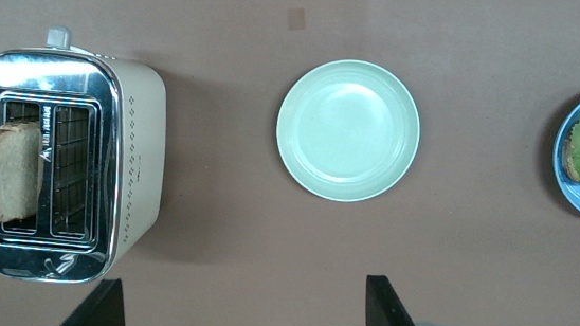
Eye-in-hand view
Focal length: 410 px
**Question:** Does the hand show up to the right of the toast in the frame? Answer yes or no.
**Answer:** Yes.

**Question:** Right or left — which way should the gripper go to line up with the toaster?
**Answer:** Left.

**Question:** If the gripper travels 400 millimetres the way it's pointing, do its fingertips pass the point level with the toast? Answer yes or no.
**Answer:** Yes.

